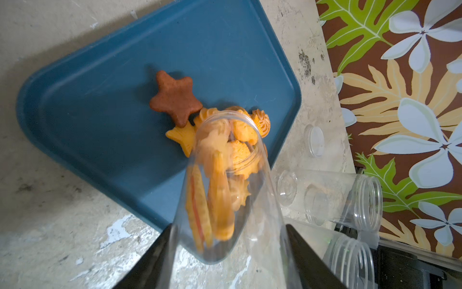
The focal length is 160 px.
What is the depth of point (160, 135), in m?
0.16
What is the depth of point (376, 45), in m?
0.43
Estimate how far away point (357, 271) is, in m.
0.14
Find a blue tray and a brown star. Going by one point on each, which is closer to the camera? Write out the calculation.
Blue tray: pixel (87, 117), depth ≈ 12.5 cm
Brown star: pixel (175, 100), depth ≈ 15.1 cm
Depths: 12.5 < 15.1
Closer to the camera: blue tray
